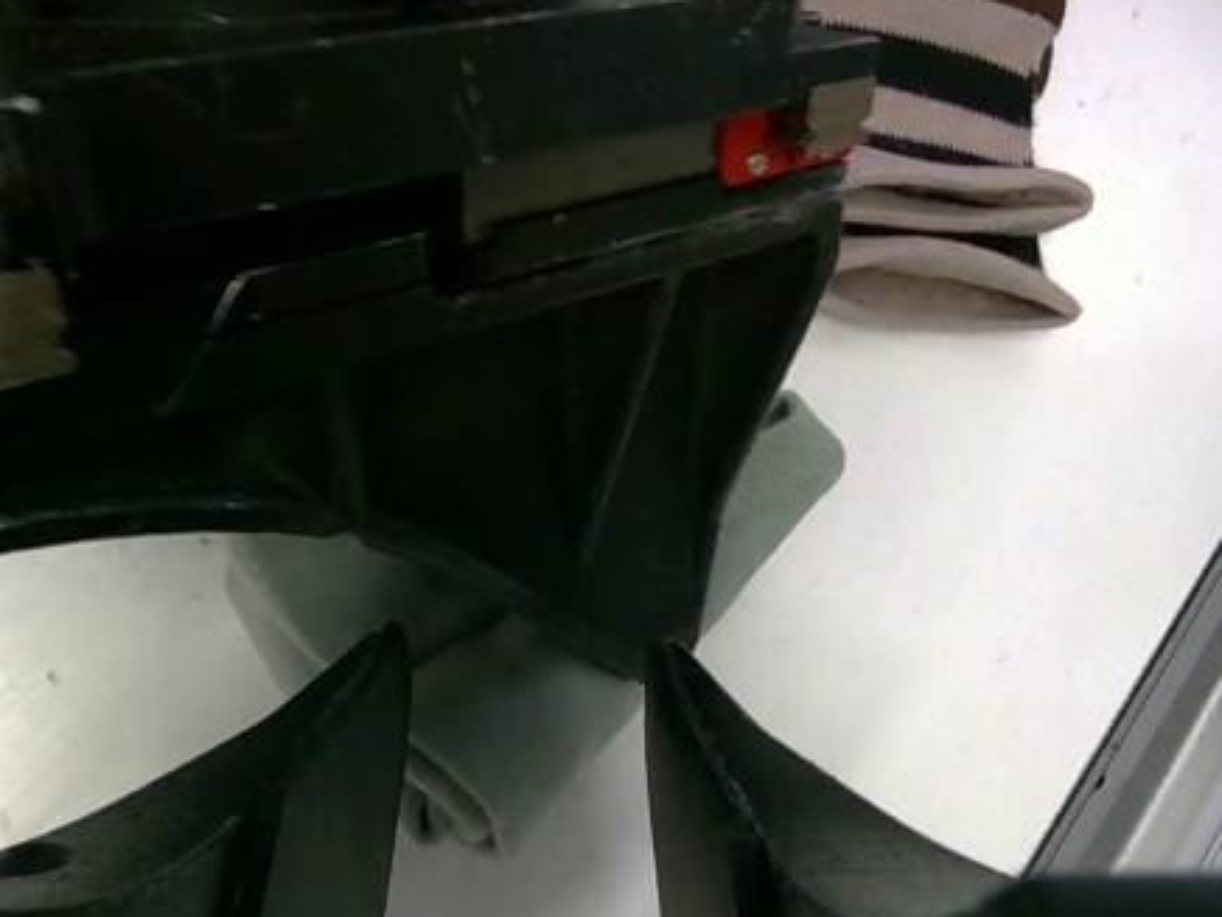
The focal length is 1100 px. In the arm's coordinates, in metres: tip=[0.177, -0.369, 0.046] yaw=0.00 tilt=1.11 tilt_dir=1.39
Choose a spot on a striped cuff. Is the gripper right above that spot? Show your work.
Striped cuff: at (937, 119)
Going straight down, the gripper lands at: (500, 666)
Gap right in the picture ≈ 0.092 m
Gap up in the picture ≈ 0.114 m
Picture right, in the arm's axes = (cos(yaw), sin(yaw)) = (cos(0.00), sin(0.00)) = (1.000, 0.000)
Picture up, in the arm's axes = (-sin(yaw), cos(yaw)) = (0.000, 1.000)
Move = gap right × picture right + gap up × picture up = 0.092 × (1.000, 0.000) + 0.114 × (0.000, 1.000) = (0.092, 0.114) m
Goal = tip + move = (0.177, -0.369) + (0.092, 0.114) = (0.269, -0.255) m
Length of the move = √(0.092² + 0.114²) = 0.146 m
Lined up (within 0.02 m)? 0.146 ≥ 0.02, so no
